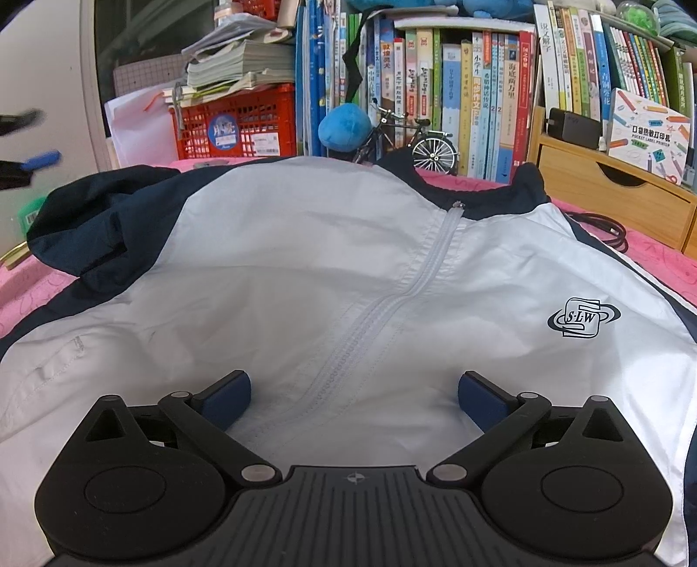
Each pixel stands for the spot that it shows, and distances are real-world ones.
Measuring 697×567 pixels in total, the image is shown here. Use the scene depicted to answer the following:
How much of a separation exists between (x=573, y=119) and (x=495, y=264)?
0.877ft

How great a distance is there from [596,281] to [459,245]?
0.10m

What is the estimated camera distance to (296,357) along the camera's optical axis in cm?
15.2

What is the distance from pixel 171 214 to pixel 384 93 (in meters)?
0.35

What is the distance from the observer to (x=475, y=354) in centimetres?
15.2

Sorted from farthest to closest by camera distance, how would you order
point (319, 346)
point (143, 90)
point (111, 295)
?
point (143, 90) > point (111, 295) > point (319, 346)

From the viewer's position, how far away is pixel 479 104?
0.36 meters

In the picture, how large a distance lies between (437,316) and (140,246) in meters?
0.23

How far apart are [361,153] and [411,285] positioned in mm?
314

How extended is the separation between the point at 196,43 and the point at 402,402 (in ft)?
2.14

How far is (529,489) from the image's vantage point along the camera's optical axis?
4.8 cm

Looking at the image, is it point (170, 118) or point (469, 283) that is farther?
point (170, 118)

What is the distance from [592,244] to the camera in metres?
0.21

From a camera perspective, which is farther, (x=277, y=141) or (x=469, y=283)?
(x=277, y=141)

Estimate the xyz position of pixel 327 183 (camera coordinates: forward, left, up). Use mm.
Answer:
(268, 24, 102)

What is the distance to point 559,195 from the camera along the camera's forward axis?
0.34 metres

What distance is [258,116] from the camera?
0.48 meters

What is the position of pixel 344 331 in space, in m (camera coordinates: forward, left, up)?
(0.164, 0.006, -0.014)

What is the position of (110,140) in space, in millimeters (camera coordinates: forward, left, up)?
(481, 513, 340)

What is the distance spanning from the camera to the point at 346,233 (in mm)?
243

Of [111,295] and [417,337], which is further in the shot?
[111,295]

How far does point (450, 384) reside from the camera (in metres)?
0.14

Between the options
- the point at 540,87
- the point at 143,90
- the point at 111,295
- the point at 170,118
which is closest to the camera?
the point at 111,295
